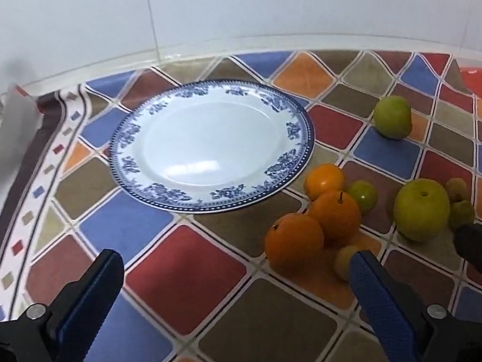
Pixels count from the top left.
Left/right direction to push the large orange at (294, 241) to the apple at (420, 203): right.
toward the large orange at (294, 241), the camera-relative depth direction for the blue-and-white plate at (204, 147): closer
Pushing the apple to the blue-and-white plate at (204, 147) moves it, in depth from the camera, farther
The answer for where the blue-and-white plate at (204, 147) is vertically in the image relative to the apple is up.
